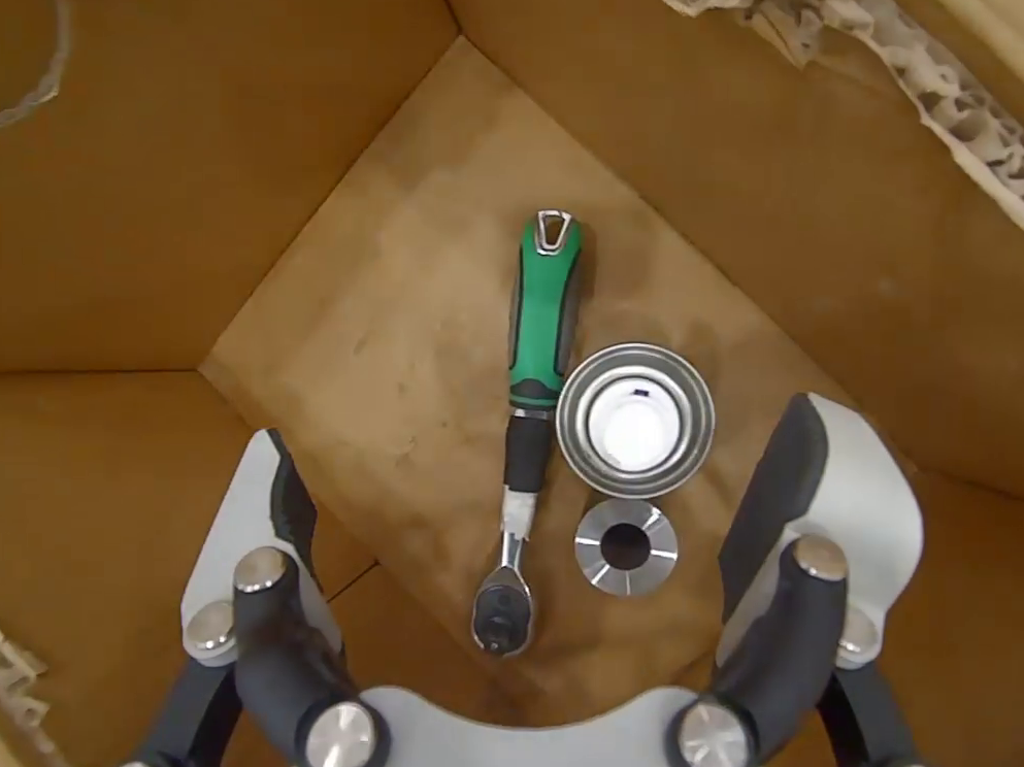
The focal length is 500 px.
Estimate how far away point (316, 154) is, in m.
0.23
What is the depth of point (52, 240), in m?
0.16
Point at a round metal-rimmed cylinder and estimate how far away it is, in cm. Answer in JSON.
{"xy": [636, 419], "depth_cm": 19.8}
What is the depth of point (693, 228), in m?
0.22
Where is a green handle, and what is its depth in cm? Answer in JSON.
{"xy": [546, 301], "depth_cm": 21.7}
